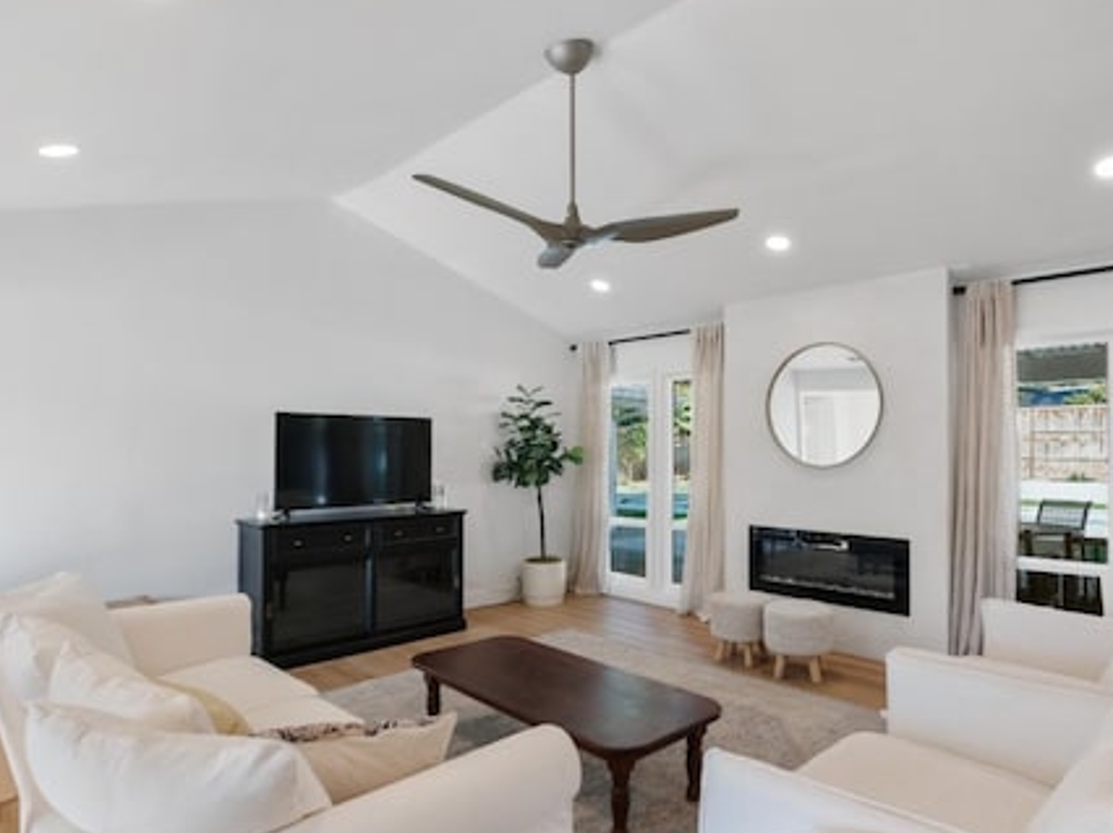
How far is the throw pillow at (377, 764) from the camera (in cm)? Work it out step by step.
Edges: (302, 756), (456, 716)
Real span ~ 35.3 cm
Span in the image = sqrt((456 - 302)**2 + (756 - 716)**2) = 159 px
Focal length ~ 710 px
Depth = focal length * real span / span in the image = 710 * 35.3 / 159 = 157.6 cm
